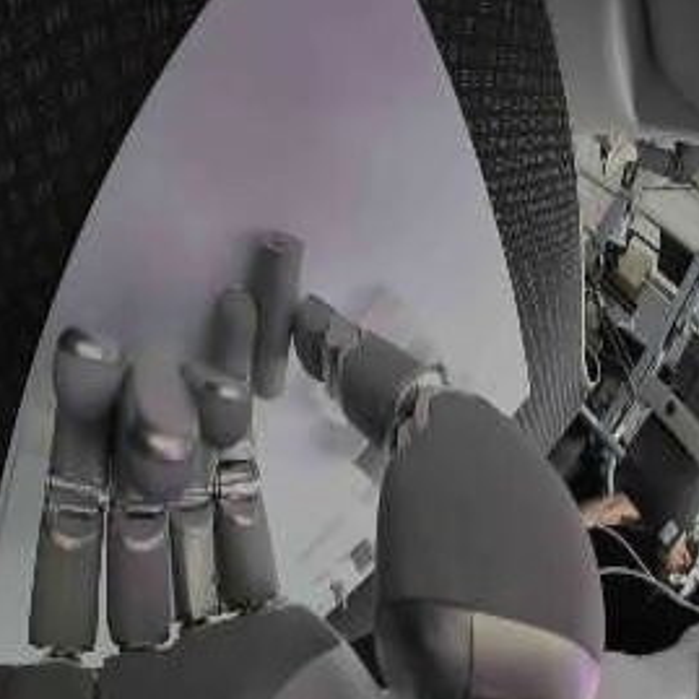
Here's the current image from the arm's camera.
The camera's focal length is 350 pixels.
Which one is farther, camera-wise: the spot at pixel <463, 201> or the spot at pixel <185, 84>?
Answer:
the spot at pixel <463, 201>
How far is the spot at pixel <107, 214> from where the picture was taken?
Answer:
about 85 millimeters
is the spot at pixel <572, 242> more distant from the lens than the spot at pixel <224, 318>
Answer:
yes
